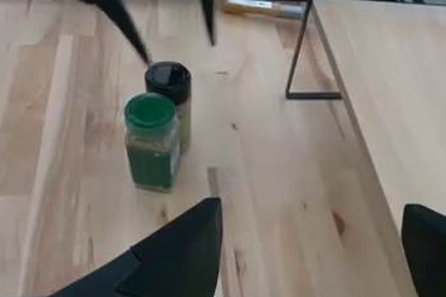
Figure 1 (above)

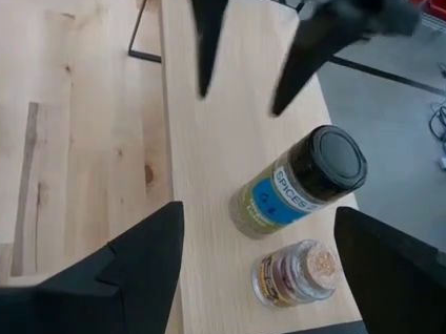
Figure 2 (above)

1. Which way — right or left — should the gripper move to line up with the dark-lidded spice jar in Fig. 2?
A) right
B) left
A)
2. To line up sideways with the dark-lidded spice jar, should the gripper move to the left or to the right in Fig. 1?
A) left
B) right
A)
